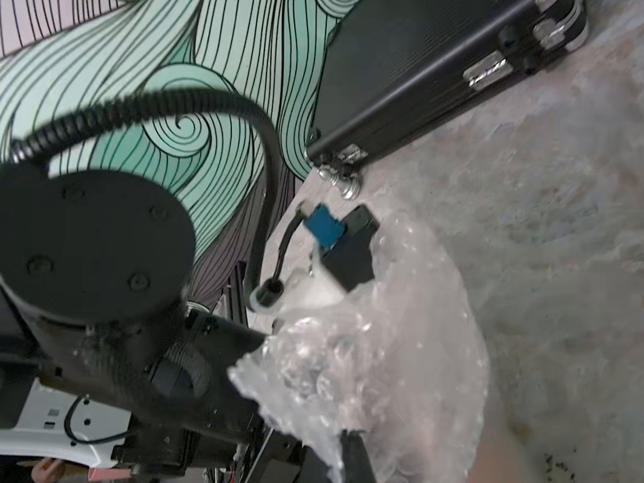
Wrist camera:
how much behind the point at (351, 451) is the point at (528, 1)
16.2 centimeters
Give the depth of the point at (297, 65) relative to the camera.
55.6 centimeters
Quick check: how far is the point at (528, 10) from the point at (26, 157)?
29.5 centimeters
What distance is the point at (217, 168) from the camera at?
61.8 centimeters
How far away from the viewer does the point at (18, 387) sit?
17.0 centimeters
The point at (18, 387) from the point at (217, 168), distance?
48.4 centimeters
